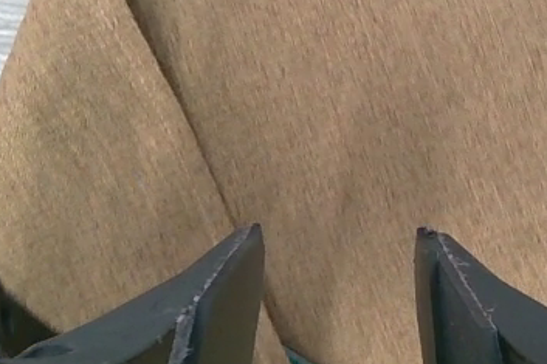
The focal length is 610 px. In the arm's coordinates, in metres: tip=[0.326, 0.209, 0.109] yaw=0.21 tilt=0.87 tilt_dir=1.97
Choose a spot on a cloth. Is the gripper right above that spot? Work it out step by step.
Cloth: at (343, 28)
Going straight down, the gripper lands at: (395, 216)
Offset right in the picture ≈ -0.020 m
Offset up in the picture ≈ 0.074 m
Picture right, in the arm's axes = (cos(yaw), sin(yaw)) = (cos(0.21), sin(0.21)) = (0.978, 0.208)
Picture up, in the arm's axes = (-sin(yaw), cos(yaw)) = (-0.208, 0.978)
Move = offset right × picture right + offset up × picture up = -0.020 × (0.978, 0.208) + 0.074 × (-0.208, 0.978) = (-0.035, 0.068) m
Target = tip + move = (0.326, 0.209) + (-0.035, 0.068) = (0.291, 0.277) m
Length of the move = √((-0.035)² + 0.068²) = 0.076 m
Lined up (within 0.02 m)? 0.076 ≥ 0.02, so no
